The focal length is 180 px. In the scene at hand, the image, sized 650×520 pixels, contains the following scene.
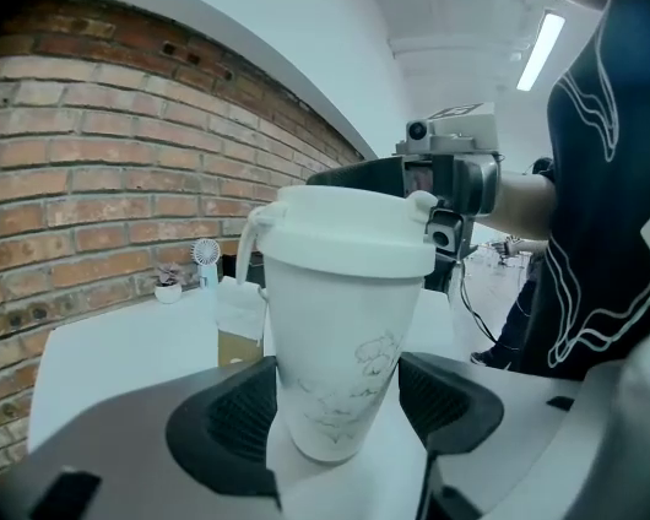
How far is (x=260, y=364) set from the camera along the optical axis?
0.072 metres

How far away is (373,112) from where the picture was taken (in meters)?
0.975

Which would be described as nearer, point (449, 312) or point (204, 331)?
point (204, 331)

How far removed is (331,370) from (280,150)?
0.745m

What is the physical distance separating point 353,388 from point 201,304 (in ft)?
1.364

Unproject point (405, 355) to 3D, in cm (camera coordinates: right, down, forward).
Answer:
(3.8, 4.5, 7.6)

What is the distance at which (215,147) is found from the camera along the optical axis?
428 mm

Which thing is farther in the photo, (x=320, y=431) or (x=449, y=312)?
(x=449, y=312)

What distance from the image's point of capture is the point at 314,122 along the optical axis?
75.1 centimetres

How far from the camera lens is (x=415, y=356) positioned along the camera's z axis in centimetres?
7.3

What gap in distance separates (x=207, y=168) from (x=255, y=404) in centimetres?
55.3

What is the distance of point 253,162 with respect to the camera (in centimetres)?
54.5

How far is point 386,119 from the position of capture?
1.217 meters

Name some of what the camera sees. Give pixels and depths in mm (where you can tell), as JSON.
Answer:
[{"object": "paper tag", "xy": [238, 310]}, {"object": "lid", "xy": [342, 234], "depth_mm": 49}, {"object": "bottle", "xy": [342, 348], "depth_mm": 58}]

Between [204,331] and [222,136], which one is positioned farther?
[222,136]

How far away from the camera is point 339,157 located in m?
0.989

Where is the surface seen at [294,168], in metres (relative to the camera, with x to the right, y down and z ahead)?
(-0.125, -0.373, 0.712)

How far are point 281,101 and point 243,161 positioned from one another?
1.013ft
